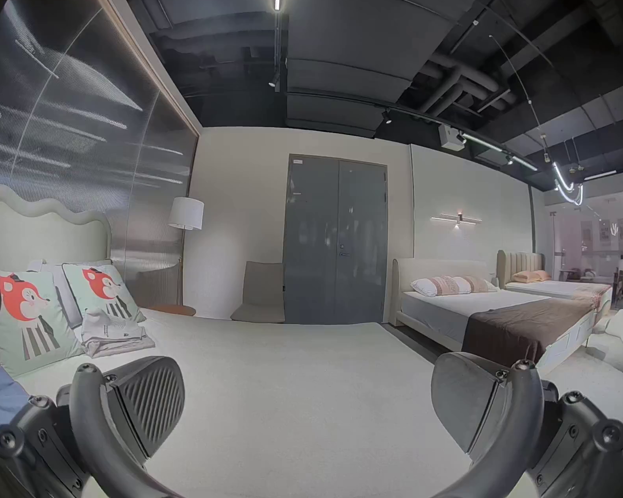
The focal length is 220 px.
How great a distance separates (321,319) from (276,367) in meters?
2.25

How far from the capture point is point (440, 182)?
10.350ft

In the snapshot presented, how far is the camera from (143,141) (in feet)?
5.18

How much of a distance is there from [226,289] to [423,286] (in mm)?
2534

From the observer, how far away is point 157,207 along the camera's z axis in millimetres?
2023

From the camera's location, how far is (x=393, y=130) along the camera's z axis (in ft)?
10.31

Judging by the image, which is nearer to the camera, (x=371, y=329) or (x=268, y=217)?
(x=371, y=329)

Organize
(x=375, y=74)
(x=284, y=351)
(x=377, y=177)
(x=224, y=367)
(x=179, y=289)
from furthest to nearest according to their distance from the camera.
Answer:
(x=377, y=177) > (x=179, y=289) > (x=375, y=74) > (x=284, y=351) > (x=224, y=367)

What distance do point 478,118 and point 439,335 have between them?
4.07 meters

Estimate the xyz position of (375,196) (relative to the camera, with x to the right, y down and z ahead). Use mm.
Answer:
(917, -745, 3052)

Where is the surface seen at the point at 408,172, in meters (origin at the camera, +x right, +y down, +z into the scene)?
(1.503, -1.183, 3.121)

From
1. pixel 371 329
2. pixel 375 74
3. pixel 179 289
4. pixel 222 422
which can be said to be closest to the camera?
pixel 222 422

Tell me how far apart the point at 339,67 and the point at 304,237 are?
81.52 inches

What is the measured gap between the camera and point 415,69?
156.8 cm

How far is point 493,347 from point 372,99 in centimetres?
274.1

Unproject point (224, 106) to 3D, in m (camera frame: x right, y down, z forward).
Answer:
(-1.360, -2.223, 2.863)

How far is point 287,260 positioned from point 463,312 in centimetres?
212.1

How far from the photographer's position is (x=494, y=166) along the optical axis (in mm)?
3375

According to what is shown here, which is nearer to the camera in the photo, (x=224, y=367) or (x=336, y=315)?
(x=224, y=367)

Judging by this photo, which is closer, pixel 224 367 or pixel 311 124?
pixel 224 367

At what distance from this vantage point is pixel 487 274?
3.01m

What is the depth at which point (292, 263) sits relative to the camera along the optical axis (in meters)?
2.91

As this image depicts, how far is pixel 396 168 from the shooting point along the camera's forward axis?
122.03 inches
